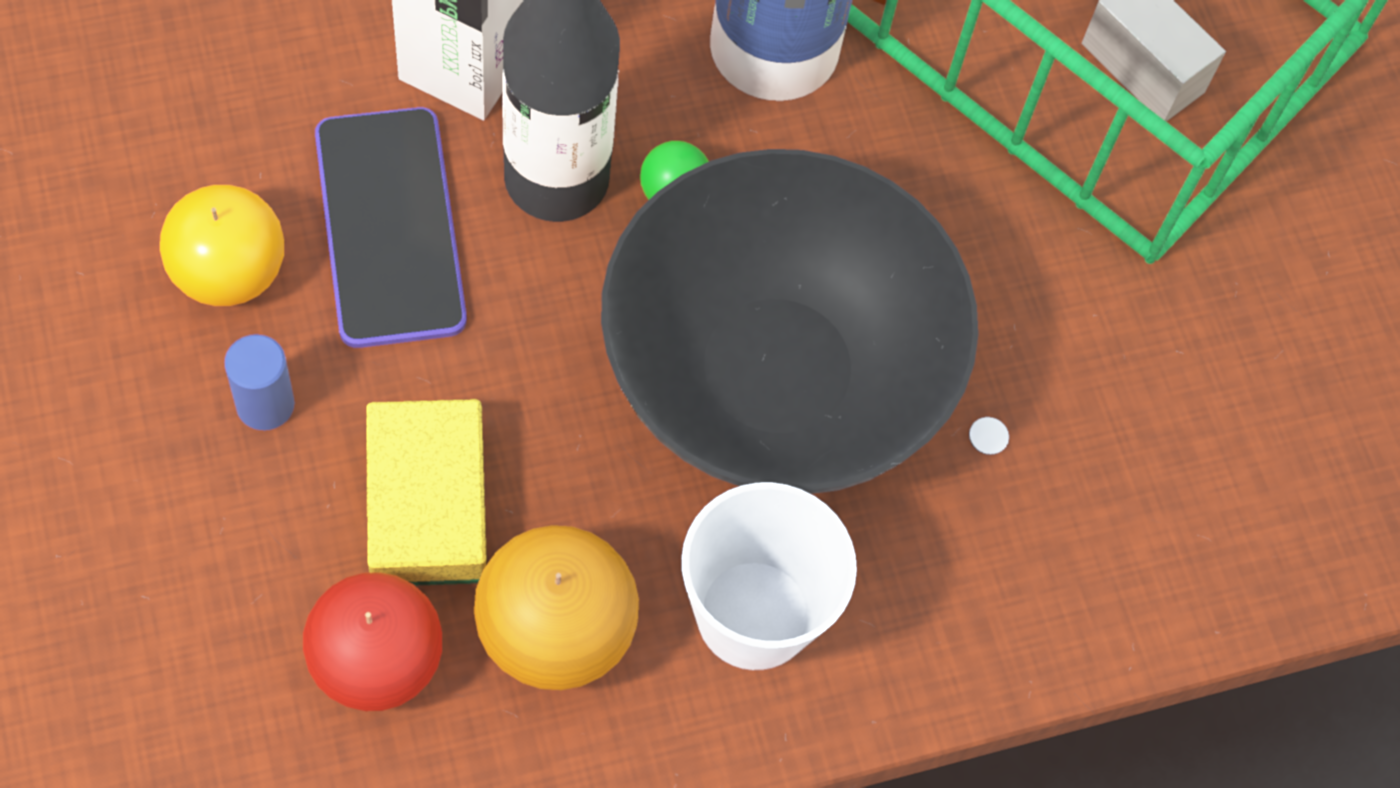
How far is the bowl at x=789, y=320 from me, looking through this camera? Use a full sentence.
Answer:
The bowl at x=789, y=320 appears at a camera distance of 128 centimeters.
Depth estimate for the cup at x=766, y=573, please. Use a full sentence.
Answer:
The range from the camera to the cup at x=766, y=573 is 122 centimeters.
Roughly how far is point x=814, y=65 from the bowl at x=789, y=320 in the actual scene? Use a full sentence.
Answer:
Between point x=814, y=65 and the bowl at x=789, y=320, the distance is 15 centimeters.
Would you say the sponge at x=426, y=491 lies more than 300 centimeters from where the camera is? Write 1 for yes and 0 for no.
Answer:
0
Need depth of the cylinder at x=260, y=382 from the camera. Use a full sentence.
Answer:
The depth of the cylinder at x=260, y=382 is 119 centimeters.
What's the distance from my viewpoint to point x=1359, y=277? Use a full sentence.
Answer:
Measured from the camera, point x=1359, y=277 is 133 centimeters away.
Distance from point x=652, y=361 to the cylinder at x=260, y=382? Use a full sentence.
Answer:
The distance from the cylinder at x=260, y=382 to point x=652, y=361 is 21 centimeters.
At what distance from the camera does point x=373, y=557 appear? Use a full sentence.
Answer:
As far as I can tell, point x=373, y=557 is 118 centimeters from the camera.
